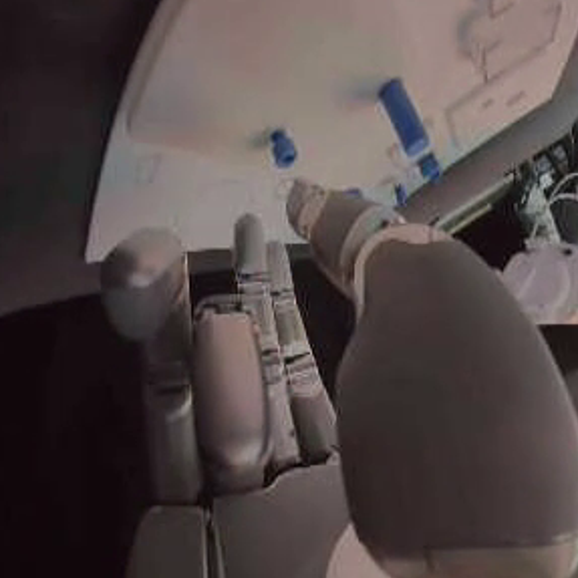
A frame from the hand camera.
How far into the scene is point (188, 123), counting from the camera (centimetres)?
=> 12.3 centimetres
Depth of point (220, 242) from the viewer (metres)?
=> 0.272 metres
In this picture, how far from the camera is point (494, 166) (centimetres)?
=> 43.4 centimetres
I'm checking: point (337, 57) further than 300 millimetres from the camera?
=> No
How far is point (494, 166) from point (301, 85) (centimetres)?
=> 52.9 centimetres
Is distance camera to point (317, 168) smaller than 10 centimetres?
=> No
